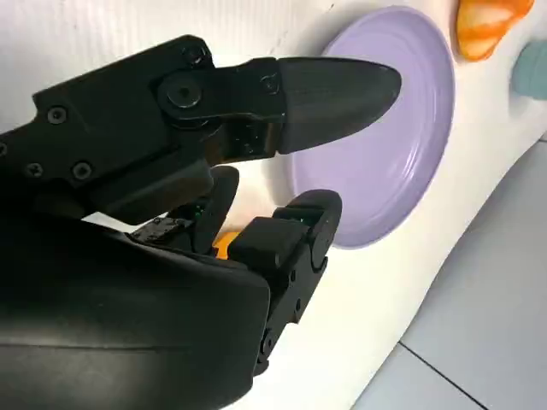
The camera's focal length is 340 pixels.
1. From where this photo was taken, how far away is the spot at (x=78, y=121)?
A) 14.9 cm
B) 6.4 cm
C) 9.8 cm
B
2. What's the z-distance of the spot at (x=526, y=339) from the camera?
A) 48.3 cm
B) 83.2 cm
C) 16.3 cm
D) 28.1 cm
A
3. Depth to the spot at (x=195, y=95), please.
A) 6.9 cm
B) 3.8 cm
A
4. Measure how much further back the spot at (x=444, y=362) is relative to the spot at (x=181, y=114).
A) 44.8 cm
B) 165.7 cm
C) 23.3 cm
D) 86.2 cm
A
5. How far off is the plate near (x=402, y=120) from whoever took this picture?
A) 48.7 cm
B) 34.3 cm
B
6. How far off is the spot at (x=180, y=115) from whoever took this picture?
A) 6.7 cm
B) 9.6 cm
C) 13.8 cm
A
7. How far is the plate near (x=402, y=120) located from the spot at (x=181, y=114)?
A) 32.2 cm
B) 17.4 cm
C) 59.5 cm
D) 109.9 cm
A
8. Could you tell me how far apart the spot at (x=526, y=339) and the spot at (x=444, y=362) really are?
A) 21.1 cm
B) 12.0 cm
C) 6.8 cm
B
